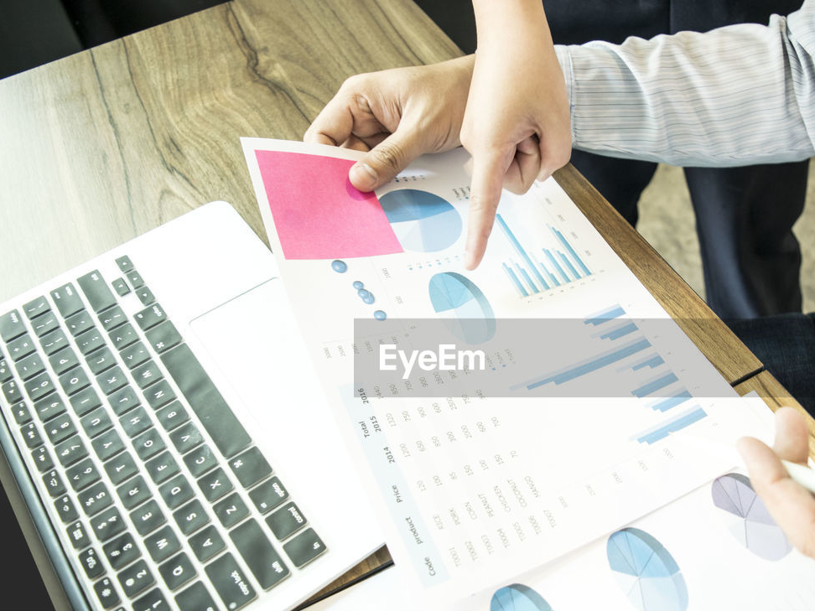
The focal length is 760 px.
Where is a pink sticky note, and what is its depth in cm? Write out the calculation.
Pixel: (323, 209)
Edge pixels: (254, 155), (400, 252)
Apparent size = √((400 - 254)² + (252 - 155)²) = 175 px
Real size ≈ 11.1 cm
Distance from the camera = focal length × real size / apparent size = 760 × 11.1 / 175 = 48.2 cm
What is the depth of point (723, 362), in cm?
44.3
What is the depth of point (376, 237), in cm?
48.3
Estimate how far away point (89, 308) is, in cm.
47.1
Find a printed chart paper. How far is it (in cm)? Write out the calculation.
Pixel: (462, 435)
Edge pixels: (243, 142), (647, 512)
Apparent size = √((647 - 243)² + (512 - 142)²) = 548 px
Real size ≈ 30.8 cm
Distance from the camera = focal length × real size / apparent size = 760 × 30.8 / 548 = 42.7 cm
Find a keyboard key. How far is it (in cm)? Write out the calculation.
Pixel: (206, 401)
Edge pixels: (155, 328), (239, 451)
Apparent size = √((239 - 155)² + (451 - 328)²) = 149 px
Real size ≈ 8.4 cm
Distance from the camera = focal length × real size / apparent size = 760 × 8.4 / 149 = 42.8 cm
